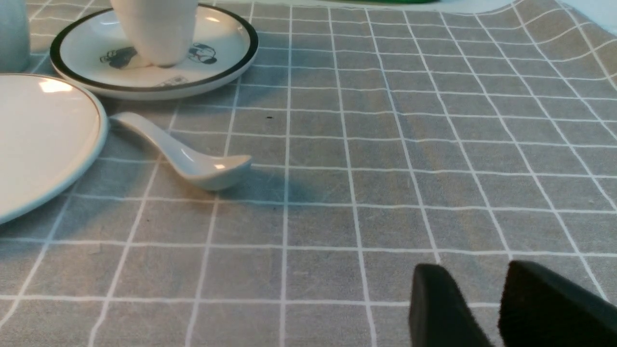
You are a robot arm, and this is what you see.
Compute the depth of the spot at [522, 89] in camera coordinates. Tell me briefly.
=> Approximately 0.446 m.
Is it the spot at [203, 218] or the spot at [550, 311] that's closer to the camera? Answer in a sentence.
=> That's the spot at [550, 311].
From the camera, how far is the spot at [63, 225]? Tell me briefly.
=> About 0.282 m from the camera.
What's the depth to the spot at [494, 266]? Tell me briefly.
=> 0.280 m from the camera.
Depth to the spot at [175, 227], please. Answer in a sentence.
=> The camera is 0.287 m from the spot at [175, 227].
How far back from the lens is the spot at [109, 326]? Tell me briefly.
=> 0.233 m or so.
